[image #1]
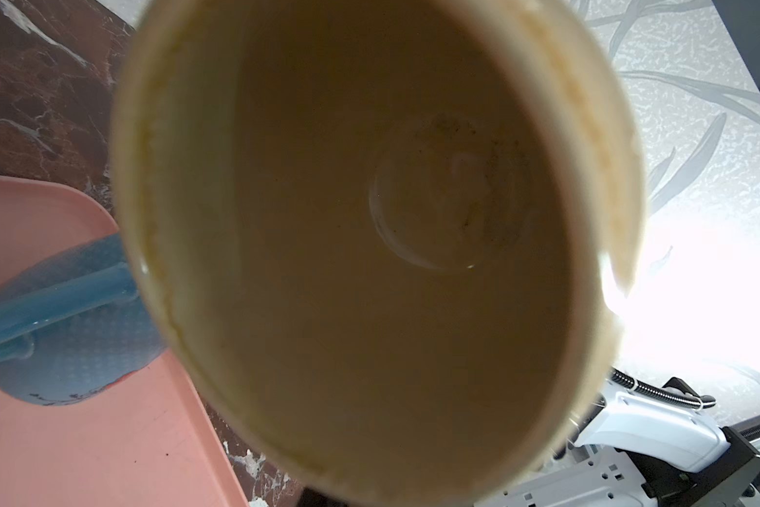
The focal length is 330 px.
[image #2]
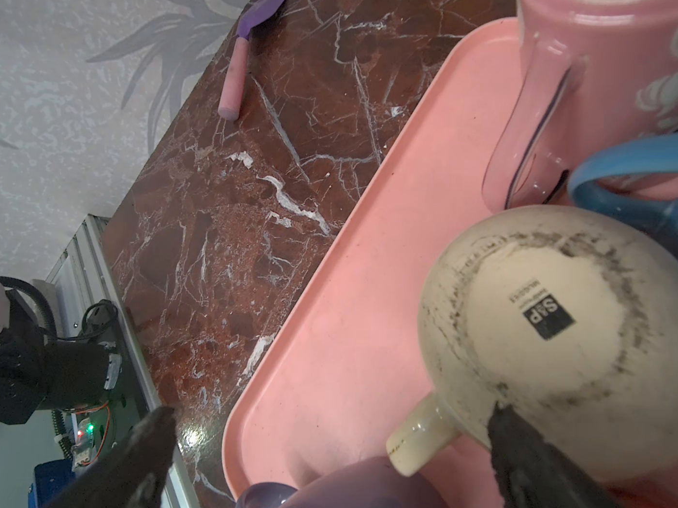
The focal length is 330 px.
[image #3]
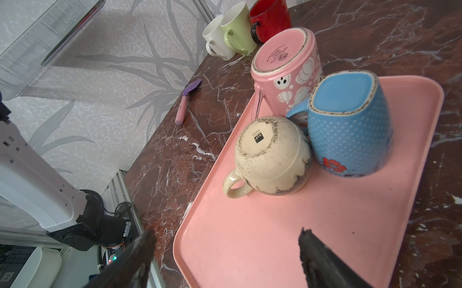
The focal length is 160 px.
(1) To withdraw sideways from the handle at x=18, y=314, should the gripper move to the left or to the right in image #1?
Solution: Right.
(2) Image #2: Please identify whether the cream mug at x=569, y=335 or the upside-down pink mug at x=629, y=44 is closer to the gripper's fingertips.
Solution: The cream mug.
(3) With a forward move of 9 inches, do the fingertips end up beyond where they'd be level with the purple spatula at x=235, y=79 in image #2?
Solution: Nope.
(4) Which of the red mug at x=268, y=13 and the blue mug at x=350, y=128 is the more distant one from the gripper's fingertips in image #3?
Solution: The red mug.
